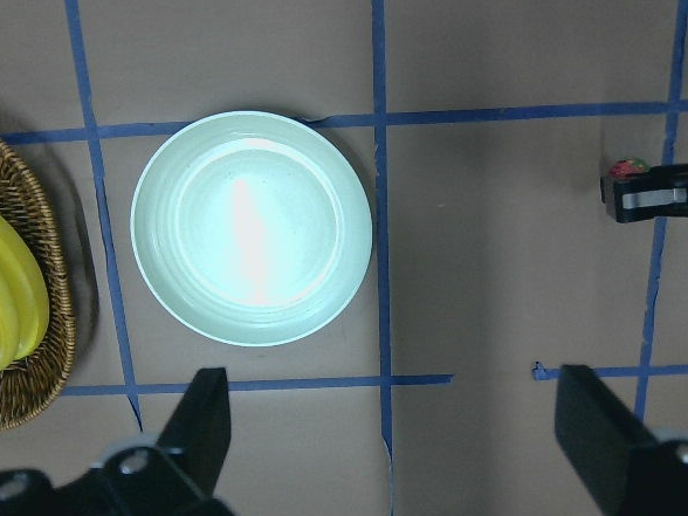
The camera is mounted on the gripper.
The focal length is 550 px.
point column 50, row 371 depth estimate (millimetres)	487
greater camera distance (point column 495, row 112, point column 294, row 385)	point column 294, row 385
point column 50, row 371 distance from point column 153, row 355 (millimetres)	86
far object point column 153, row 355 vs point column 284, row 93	point column 153, row 355
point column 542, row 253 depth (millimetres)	476
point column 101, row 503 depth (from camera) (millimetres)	92
